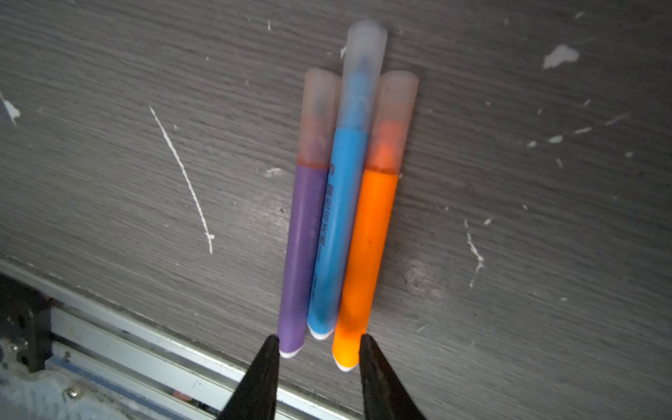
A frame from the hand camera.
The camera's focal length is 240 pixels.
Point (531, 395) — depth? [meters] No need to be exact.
about 0.12 m
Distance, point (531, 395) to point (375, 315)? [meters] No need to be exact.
about 0.09 m
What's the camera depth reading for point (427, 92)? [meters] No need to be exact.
about 0.10 m
